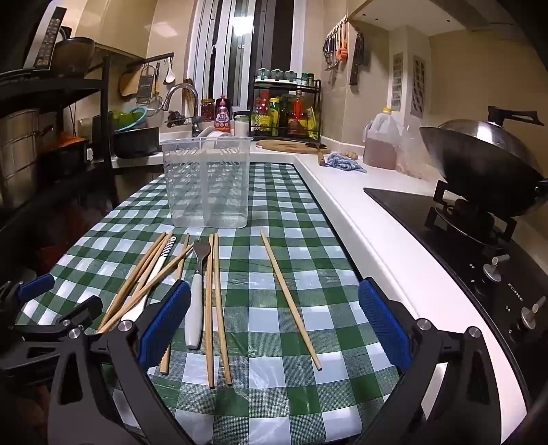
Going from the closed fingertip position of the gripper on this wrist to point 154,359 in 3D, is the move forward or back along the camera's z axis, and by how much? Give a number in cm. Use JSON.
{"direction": "back", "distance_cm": 7.0}

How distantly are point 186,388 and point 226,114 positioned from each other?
1295mm

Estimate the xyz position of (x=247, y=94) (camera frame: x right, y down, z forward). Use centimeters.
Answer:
(-17.2, -86.4, 120.9)

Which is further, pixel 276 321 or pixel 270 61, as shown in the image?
pixel 270 61

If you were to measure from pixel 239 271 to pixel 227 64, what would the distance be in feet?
4.735

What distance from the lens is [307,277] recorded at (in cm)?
26.2

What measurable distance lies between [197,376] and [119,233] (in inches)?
11.83

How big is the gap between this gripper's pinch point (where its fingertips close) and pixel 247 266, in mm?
154

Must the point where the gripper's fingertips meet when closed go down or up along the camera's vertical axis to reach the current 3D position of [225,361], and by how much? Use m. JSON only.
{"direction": "down", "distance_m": 0.084}

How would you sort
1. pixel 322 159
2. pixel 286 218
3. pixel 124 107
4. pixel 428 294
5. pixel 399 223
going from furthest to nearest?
pixel 124 107 > pixel 322 159 > pixel 286 218 > pixel 399 223 > pixel 428 294

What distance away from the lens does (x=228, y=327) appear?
19.0cm

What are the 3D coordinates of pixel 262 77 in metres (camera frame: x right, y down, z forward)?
(-0.060, -0.827, 0.979)

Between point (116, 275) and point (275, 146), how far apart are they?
759 millimetres

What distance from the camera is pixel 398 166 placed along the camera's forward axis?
0.715m

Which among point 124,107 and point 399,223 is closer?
point 399,223

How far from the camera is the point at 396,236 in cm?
26.0

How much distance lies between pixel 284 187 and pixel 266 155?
0.256 m

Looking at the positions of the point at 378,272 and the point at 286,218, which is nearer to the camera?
the point at 378,272

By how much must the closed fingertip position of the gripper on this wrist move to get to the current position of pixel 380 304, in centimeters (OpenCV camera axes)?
(4.9, 0.1, -4.4)

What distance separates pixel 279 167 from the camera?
0.775 meters

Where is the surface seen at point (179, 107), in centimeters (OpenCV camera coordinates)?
(-61.8, -76.0, 112.7)

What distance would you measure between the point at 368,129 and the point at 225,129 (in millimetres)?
823

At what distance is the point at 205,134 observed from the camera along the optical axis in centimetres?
94.1

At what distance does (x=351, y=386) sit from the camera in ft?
0.436

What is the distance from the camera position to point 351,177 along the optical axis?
530mm

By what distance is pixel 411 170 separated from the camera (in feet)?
2.222

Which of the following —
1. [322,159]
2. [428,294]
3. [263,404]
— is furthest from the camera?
[322,159]
